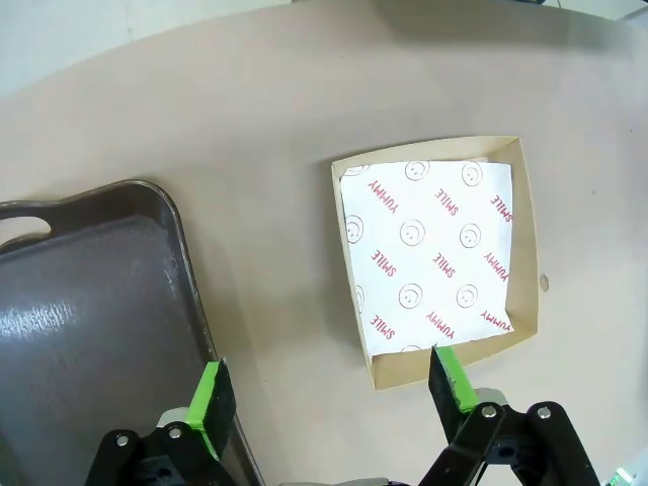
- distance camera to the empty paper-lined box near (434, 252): 24cm
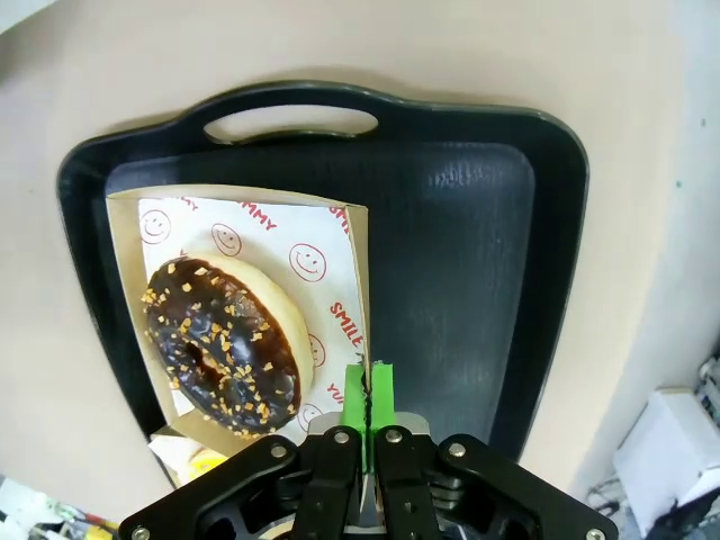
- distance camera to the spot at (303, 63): 18cm
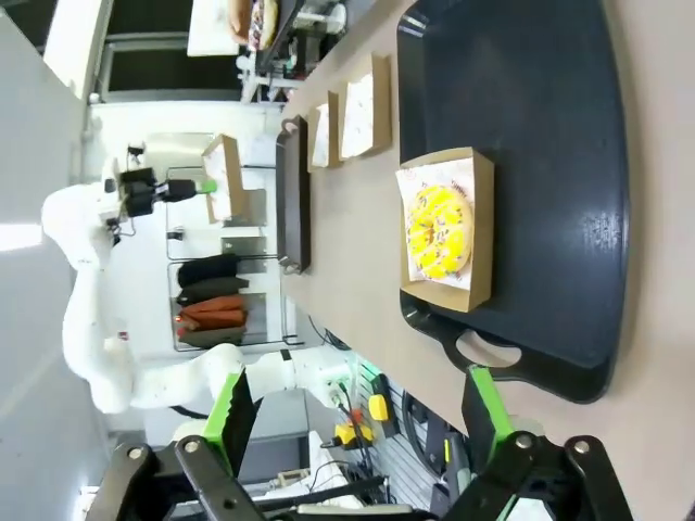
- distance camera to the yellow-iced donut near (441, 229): 37cm
